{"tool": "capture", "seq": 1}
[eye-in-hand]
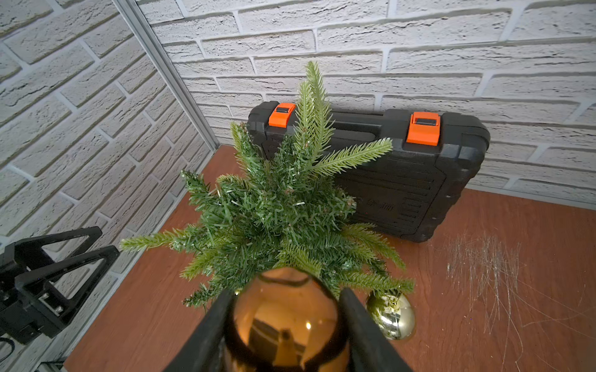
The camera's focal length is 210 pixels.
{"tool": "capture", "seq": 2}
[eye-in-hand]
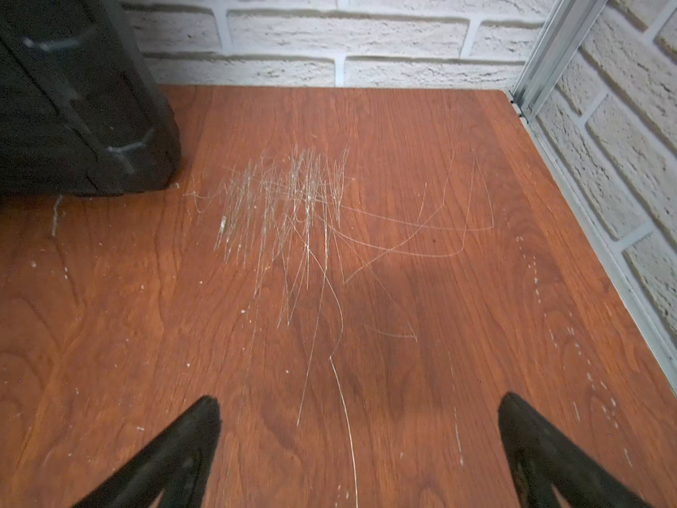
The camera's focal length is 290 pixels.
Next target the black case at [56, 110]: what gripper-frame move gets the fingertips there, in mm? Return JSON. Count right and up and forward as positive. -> {"right_mm": -189, "up_mm": 81, "forward_mm": 128}
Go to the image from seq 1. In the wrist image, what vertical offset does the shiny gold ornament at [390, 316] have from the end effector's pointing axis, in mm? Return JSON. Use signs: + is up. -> {"up_mm": -147}
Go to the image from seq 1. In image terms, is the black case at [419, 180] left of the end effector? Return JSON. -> {"answer": false}
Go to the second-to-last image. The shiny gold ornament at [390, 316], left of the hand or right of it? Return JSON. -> {"answer": "right"}
